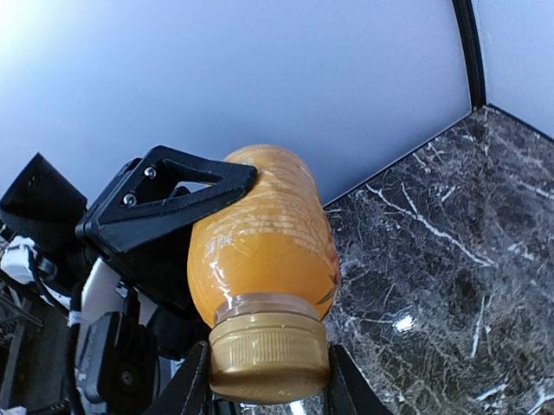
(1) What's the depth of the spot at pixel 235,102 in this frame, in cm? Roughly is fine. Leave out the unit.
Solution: 45
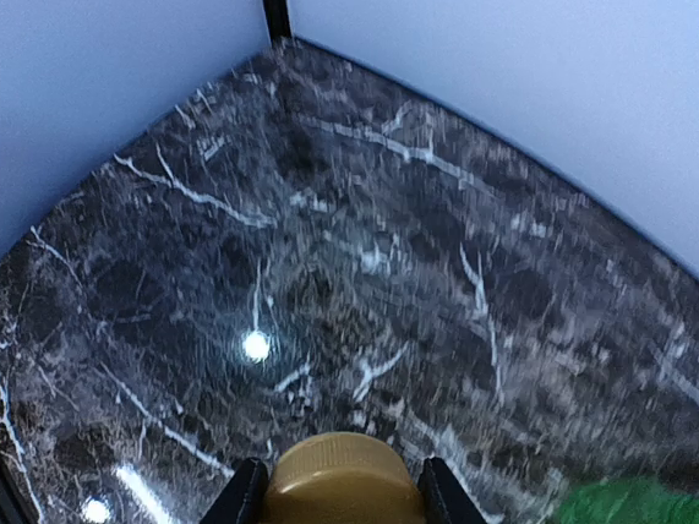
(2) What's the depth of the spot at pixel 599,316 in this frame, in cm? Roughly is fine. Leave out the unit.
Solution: 41
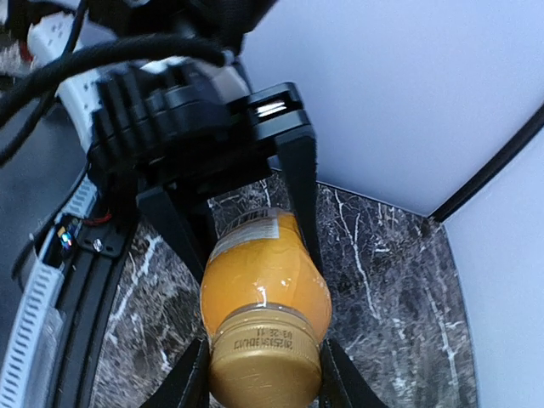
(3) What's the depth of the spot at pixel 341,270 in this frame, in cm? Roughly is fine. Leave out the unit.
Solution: 49
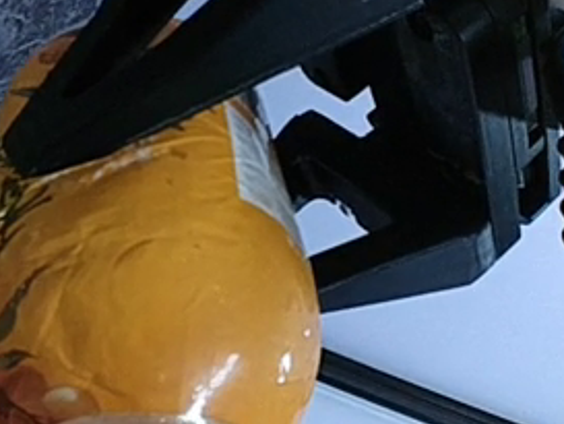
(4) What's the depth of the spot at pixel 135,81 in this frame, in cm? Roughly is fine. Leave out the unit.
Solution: 11
